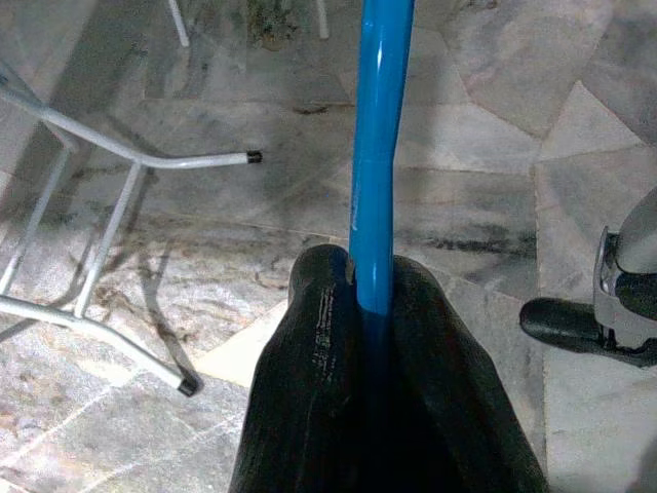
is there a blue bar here Yes.
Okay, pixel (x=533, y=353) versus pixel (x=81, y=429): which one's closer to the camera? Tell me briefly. Pixel (x=533, y=353).
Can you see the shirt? No.
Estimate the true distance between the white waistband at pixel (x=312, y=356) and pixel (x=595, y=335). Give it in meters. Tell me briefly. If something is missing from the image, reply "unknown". unknown
